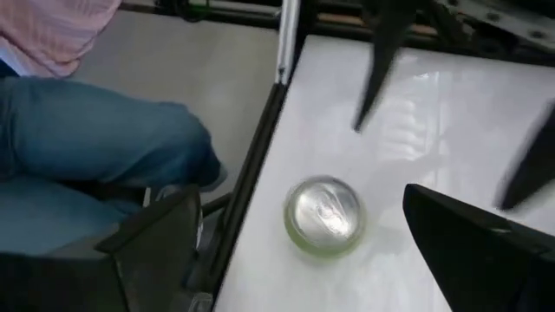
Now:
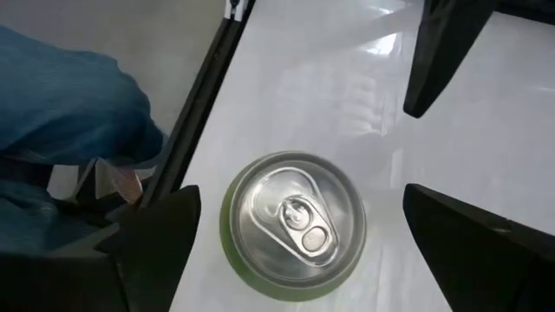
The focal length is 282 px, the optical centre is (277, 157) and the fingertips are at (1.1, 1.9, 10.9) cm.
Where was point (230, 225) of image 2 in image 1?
[291, 218]
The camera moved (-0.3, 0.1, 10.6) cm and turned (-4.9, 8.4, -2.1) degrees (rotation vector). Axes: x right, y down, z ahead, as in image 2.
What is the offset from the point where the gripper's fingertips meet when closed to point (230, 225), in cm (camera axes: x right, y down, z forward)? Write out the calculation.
Match in image 1: (291, 218)
Lens distortion: small
Without the rotation = (291, 218) rotated by (4.9, -8.4, 2.1) degrees = (248, 193)
Shift in y = 193 − 225 = -32 px
Pixels from centre = 193 − 157 = 36 px
Depth = (focal length × move down − pixels from centre × move ahead) ÷ shift = (282 × 0.1 − 36 × 10.6) ÷ (-32) = (28.2 − 381.6) ÷ (-32) = -353.4 ÷ (-32) = 11.0 cm
Right of the camera = (x − centre x) × depth ÷ focal length = (230 − 277) × 11.0 ÷ 282 = -1.8 cm
Down from the camera = (y − centre y) × depth ÷ focal length = (225 − 157) × 11.0 ÷ 282 = 2.7 cm
Offset = (right, down, depth) − fingertips = (-1.8, 2.7, 11.0) − (1.1, 1.9, 10.9) = (-2.9, 0.8, 0.1) cm
Would the fingertips close on that exact spot? maybe
